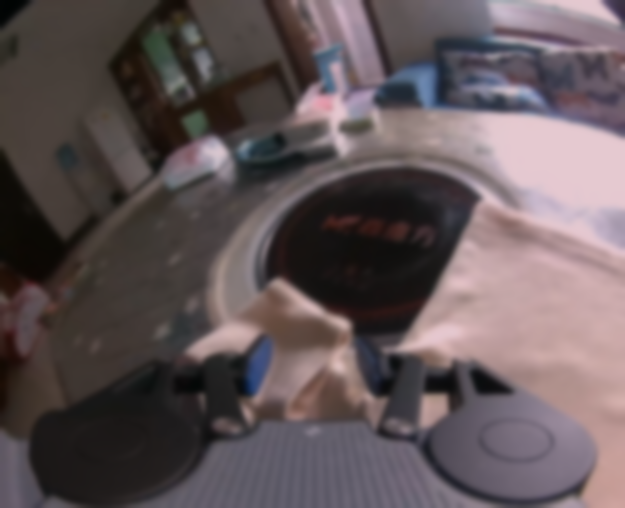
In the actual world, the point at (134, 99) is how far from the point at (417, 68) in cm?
421.4 cm.
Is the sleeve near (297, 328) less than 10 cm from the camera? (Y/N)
N.
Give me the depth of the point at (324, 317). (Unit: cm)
16.9 cm.
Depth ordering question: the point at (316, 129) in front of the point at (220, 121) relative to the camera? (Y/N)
Y.
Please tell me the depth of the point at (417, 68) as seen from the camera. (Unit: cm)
124.4 cm.
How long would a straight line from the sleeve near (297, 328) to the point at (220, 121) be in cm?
251.4 cm.
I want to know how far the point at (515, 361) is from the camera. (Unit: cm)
13.1 cm.
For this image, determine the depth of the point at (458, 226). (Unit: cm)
22.8 cm.
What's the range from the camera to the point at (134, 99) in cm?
328.1 cm.
